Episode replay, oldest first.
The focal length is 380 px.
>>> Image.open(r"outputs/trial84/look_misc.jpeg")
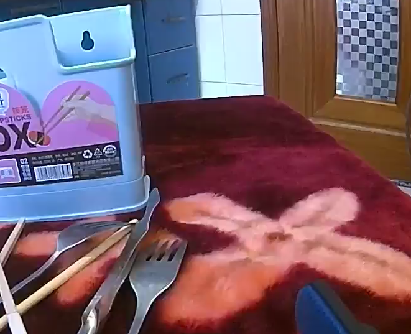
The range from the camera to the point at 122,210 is 27 cm.
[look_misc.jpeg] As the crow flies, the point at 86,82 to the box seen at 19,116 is 5 cm.
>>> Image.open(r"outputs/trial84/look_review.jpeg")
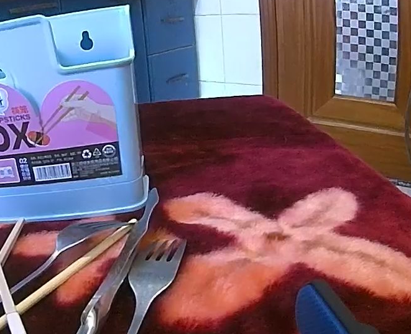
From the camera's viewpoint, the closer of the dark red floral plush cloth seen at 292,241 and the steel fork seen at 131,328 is the steel fork.
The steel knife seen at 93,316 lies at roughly 15 cm from the camera.
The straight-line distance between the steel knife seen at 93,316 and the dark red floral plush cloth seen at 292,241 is 12 cm.
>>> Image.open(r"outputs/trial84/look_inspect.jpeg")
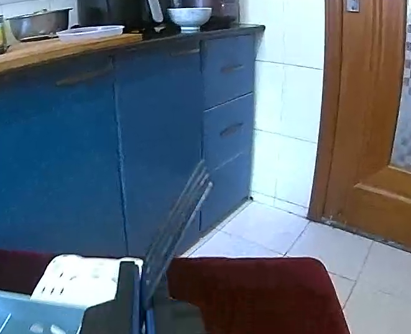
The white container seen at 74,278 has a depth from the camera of 35 cm.
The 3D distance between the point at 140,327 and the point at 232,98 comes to 139 cm.
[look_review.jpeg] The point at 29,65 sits 22 cm from the camera.
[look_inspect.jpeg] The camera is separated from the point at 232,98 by 144 cm.
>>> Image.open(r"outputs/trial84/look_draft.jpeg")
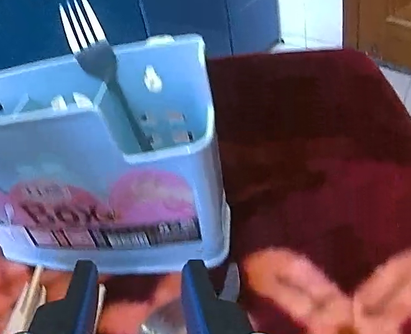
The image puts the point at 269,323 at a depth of 22 cm.
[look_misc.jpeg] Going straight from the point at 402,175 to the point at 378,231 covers 143 cm.
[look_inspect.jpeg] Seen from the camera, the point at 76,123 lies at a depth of 85 cm.
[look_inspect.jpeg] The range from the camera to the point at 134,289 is 10 cm.
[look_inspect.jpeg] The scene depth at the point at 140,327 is 9 cm.
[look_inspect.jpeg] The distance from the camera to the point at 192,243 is 147 cm.
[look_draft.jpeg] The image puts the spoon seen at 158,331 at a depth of 21 cm.
